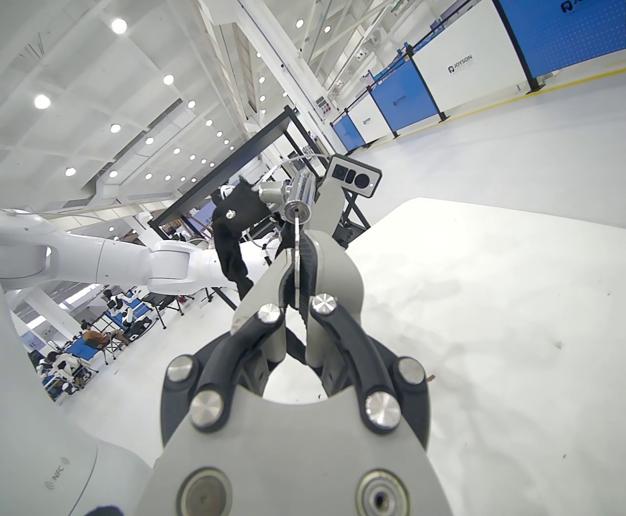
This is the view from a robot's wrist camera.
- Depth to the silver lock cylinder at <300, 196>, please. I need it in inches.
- 6.1 inches
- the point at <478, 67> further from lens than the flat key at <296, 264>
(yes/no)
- yes
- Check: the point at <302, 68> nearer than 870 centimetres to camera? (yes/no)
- yes
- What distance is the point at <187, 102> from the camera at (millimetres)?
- 4984 millimetres
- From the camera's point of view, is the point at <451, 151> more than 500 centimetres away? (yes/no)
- no
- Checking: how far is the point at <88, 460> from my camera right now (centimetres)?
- 26.9 centimetres
